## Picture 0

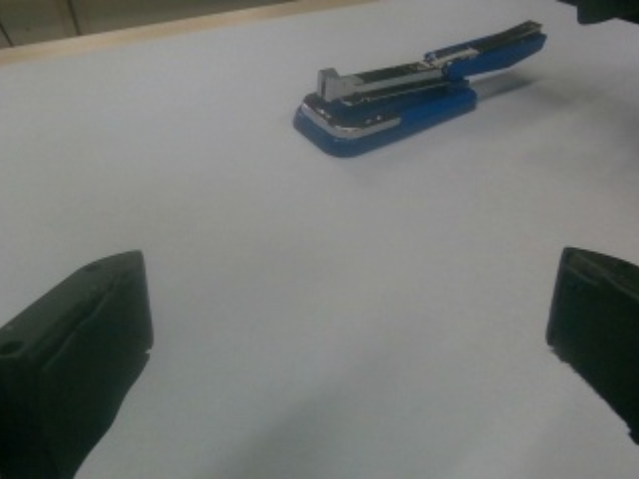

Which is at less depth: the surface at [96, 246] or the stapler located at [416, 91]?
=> surface at [96, 246]
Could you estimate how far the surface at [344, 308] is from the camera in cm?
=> 18.4
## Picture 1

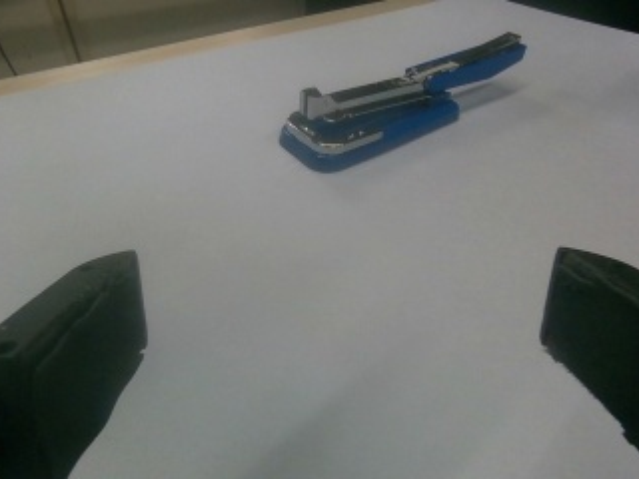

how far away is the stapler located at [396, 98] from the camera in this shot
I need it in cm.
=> 29.9
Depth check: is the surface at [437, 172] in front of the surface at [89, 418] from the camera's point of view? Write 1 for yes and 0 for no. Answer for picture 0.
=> 0
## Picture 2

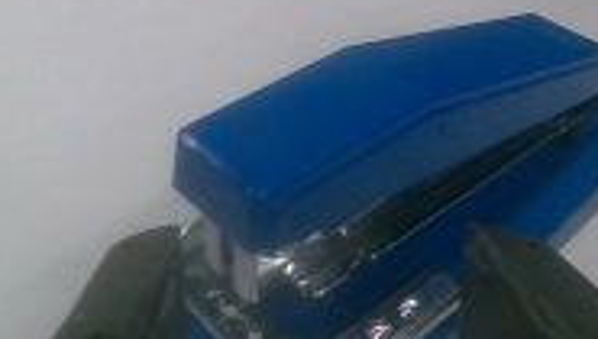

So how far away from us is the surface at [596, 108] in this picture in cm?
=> 18.5
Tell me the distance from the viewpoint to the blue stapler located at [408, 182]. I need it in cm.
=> 13.3
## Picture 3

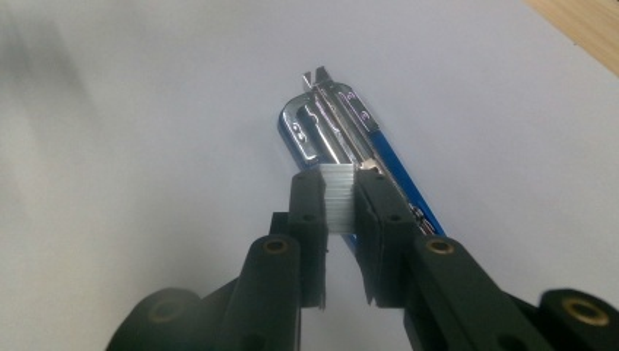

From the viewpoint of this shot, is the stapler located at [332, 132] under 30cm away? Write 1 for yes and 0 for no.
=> 1
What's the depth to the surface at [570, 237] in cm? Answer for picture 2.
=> 17.7
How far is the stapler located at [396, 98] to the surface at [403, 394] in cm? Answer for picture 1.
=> 20.5
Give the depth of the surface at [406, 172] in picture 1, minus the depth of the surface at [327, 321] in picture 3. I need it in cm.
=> 10.2
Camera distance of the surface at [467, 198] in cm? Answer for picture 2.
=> 15.8
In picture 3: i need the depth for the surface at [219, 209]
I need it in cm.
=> 20.1
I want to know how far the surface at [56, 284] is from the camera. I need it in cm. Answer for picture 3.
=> 18.5
